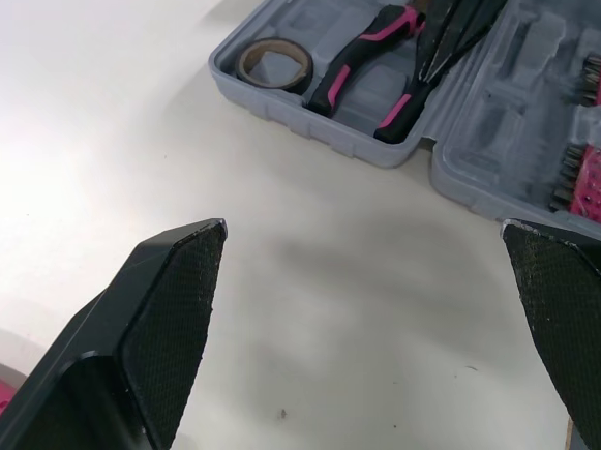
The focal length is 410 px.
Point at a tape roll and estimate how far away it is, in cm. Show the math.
Position in the image: (251, 54)
Edge pixels: (238, 57), (312, 70)
Span in the image = sqrt((312 - 238)**2 + (70 - 57)**2) = 75 px
Physical span ~ 4.3 cm
Depth = focal length * physical span / span in the image = 410 * 4.3 / 75 = 23.5 cm
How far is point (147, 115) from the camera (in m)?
0.227
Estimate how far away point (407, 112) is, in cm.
20.9
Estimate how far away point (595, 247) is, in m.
0.074
